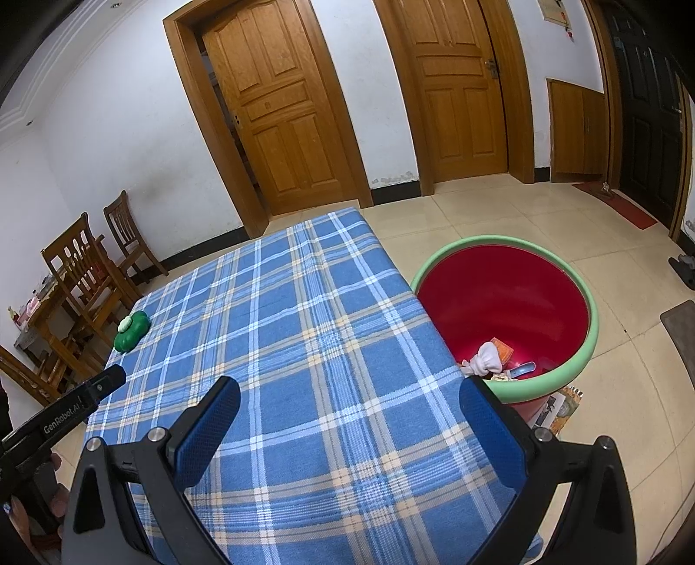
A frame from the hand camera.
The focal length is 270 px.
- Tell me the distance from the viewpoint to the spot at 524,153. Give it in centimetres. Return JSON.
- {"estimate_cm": 147.1}
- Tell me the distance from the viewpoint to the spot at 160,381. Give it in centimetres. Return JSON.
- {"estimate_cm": 28.6}
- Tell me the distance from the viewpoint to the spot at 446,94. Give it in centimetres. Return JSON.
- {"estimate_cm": 140.2}
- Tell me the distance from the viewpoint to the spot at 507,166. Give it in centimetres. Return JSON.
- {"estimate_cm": 177.2}
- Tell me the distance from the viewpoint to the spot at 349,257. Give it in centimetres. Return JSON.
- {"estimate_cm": 36.8}
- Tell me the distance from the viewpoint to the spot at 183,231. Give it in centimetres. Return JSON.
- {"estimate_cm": 190.6}
